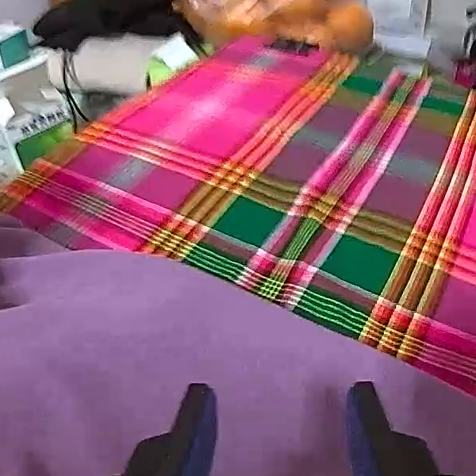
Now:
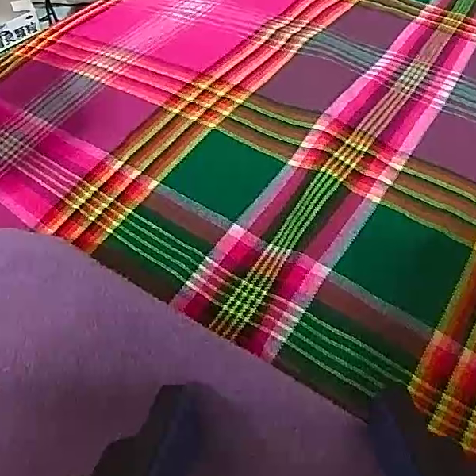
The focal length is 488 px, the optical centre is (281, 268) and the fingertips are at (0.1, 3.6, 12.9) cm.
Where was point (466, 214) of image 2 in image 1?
[397, 236]
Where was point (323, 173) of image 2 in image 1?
[309, 218]
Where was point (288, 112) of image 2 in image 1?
[284, 182]
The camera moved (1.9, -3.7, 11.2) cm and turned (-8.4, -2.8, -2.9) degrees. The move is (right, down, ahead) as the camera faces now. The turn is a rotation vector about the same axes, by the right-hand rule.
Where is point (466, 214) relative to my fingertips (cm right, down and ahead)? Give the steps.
Match in image 1: (397, 236)
Lens distortion: large, but it has little effect on this depth
Corrected for the turn = (397, 236) rotated by (8.4, 2.8, 2.9) degrees = (429, 169)
Parallax in y = 169 − 214 = -45 px
Pixels from centre = 169 − 268 = -99 px
Depth = (focal length × move down − pixels from centre × move ahead) / parallax = (488 × (-3.7) − (-99) × 11.2) / (-45) = (-1805.6 − (-1108.8)) / (-45) = -696.8 / (-45) = 15.5 cm
Right of the camera ≈ 6.3 cm
Down from the camera ≈ -1.8 cm
From the fingertips = (right, down, depth) − fingertips = (6.3, -1.8, 15.5) − (0.1, 3.6, 12.9) = (6.2, -5.4, 2.6) cm
Between the fingers? no
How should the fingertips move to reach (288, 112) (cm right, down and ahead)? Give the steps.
Match in image 1: (284, 182)
Lens distortion: small
Corrected for the turn = (284, 182) rotated by (8.4, 2.8, 2.9) degrees = (315, 106)
Parallax in x = 315 − 288 = 27 px
Pixels from centre = 315 − 281 = 34 px
Depth = (focal length × move right − pixels from centre × move ahead) / parallax = (488 × 1.9 − 34 × 11.2) / 27 = (927.2 − 380.8) / 27 = 546.4 / 27 = 20.2 cm
Right of the camera ≈ 0.3 cm
Down from the camera ≈ -6.7 cm
From the fingertips = (right, down, depth) − fingertips = (0.3, -6.7, 20.2) − (0.1, 3.6, 12.9) = (0.2, -10.3, 7.3) cm
Between the fingers? no
